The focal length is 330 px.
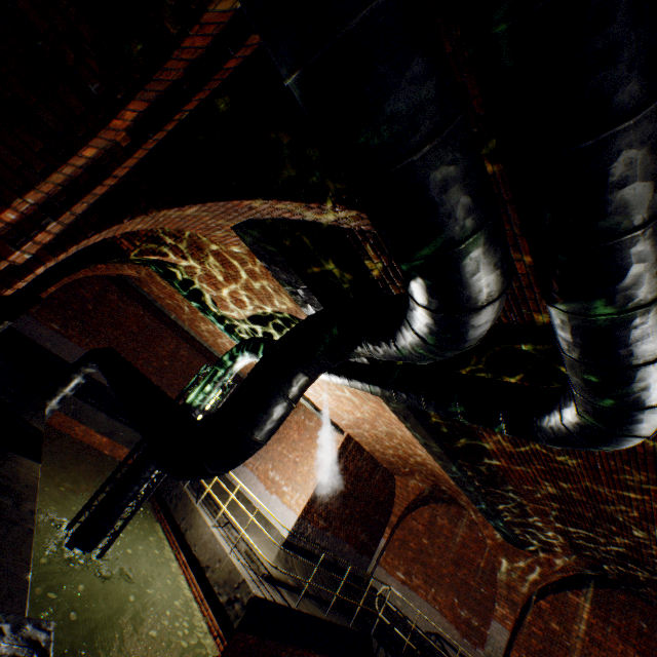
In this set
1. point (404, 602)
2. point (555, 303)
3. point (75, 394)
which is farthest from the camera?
point (75, 394)

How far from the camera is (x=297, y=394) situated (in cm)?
343

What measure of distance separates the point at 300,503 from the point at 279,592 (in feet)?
9.51

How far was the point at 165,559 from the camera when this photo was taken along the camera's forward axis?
9352mm

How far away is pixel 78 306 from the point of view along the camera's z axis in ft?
47.8

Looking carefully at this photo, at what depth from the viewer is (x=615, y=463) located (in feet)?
14.0

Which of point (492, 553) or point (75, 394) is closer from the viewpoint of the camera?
point (492, 553)

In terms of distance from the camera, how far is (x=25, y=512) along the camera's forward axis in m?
4.57

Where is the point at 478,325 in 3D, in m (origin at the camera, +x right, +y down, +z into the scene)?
(0.95, -0.02, 2.06)

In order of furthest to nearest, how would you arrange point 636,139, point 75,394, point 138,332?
1. point 138,332
2. point 75,394
3. point 636,139

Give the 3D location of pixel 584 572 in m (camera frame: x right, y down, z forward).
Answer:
(7.11, 6.77, 9.12)

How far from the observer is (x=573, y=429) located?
295 cm

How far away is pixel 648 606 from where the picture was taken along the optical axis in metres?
8.58

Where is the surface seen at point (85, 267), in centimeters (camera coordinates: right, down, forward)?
(-494, -124, 668)

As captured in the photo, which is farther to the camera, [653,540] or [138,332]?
[138,332]

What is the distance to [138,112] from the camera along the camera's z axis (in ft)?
6.75

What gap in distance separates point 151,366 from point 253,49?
17214 mm

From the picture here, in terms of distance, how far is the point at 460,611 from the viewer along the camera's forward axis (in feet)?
34.8

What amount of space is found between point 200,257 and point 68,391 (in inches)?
293

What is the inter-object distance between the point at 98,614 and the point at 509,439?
1222cm

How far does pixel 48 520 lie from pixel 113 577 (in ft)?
15.9

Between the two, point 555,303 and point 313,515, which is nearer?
point 555,303

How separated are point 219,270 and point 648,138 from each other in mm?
6512
